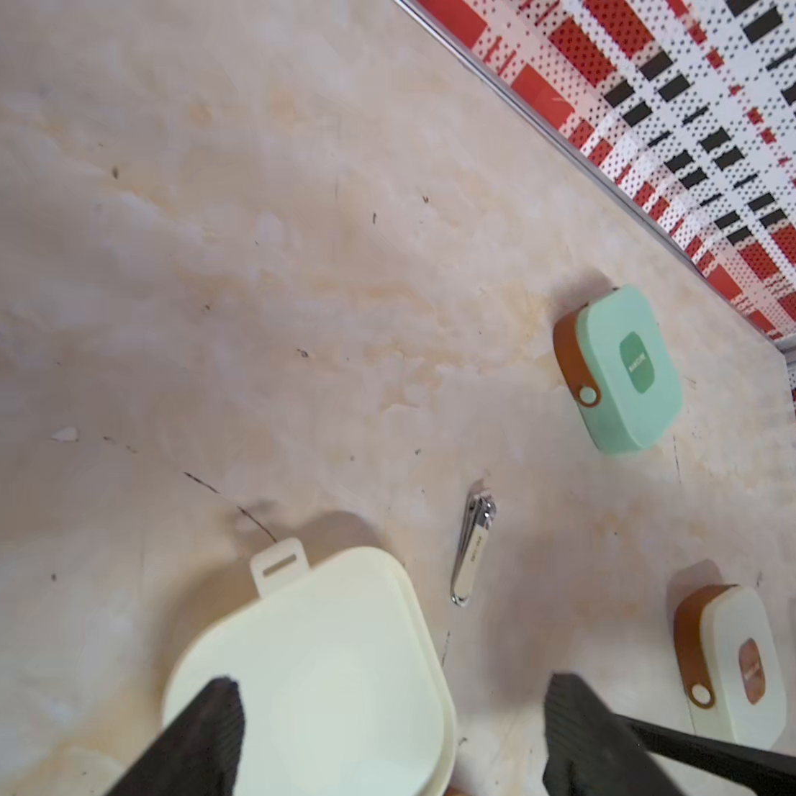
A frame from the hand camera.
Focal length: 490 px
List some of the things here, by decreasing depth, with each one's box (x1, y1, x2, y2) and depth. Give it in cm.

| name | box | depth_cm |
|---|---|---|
| mint green square case | [553, 286, 682, 453] | 33.9 |
| nail clipper | [451, 489, 497, 607] | 26.3 |

